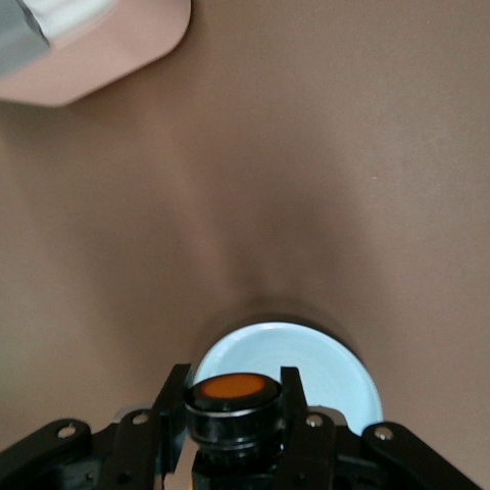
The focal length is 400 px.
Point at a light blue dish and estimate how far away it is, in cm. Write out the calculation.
Location: (338, 383)
Opposite edges: (217, 343), (378, 395)
Size in pixels = √((378 - 217)² + (395 - 343)²) = 169 px
Real size ≈ 15.9 cm
Distance = focal length · real size / size in pixels = 400 · 15.9 / 169 = 37.6 cm
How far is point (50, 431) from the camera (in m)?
0.108
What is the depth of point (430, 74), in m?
0.324
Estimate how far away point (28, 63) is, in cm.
24.7
